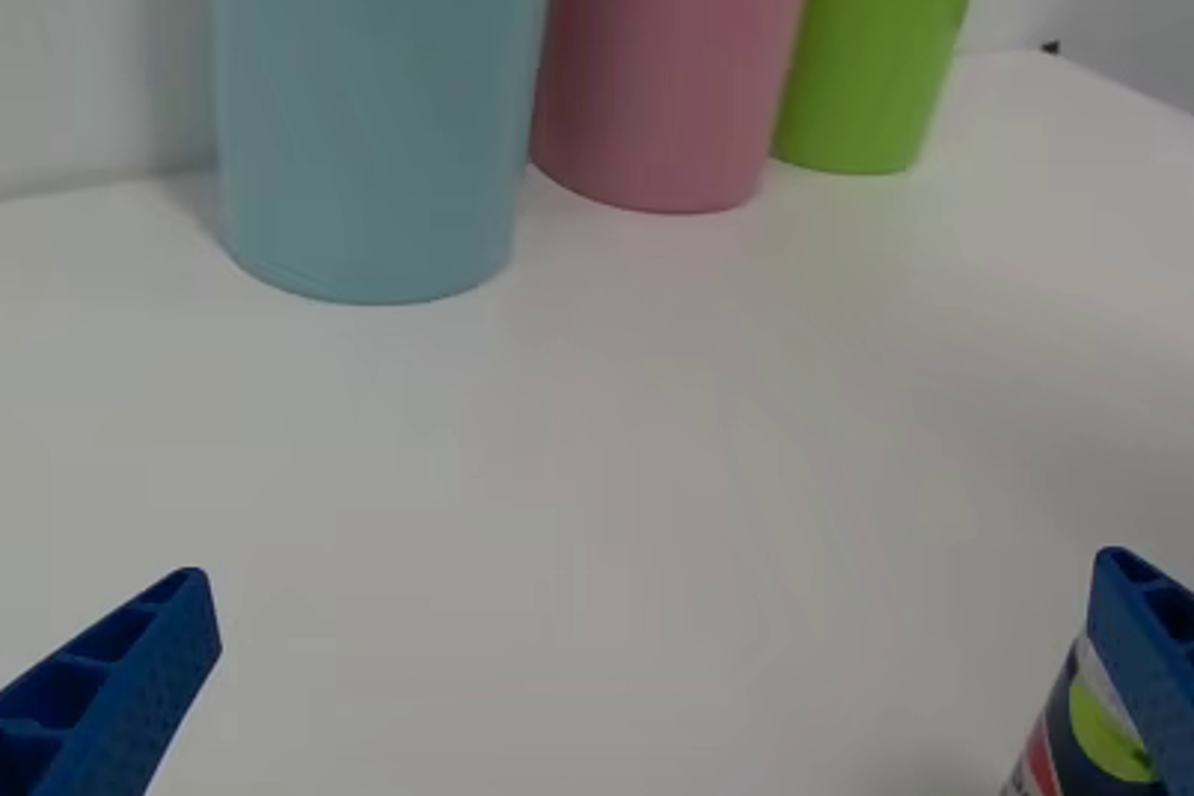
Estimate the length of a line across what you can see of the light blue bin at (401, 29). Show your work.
Actual size ≈ 14.4 cm
Endpoints: (215, 29), (539, 29)
Size in pixels = 539 - 215 = 324 px
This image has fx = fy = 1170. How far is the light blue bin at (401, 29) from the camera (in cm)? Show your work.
Distance = focal length · actual size / size in pixels = 1170 · 14.4 / 324 = 52.0 cm
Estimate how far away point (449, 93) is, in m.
0.52
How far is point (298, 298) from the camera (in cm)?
55.2
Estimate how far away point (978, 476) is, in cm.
51.5
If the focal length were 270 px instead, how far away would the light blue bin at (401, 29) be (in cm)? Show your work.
Distance = focal length · actual size / size in pixels = 270 · 14.4 / 324 = 12.0 cm
